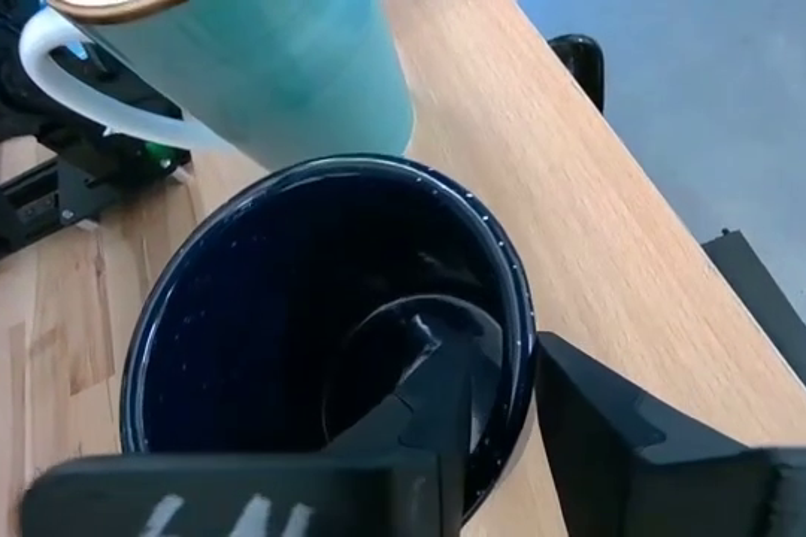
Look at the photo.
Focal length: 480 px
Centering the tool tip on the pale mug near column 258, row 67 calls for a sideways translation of 8 cm left.
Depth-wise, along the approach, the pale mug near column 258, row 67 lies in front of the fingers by 8 cm.
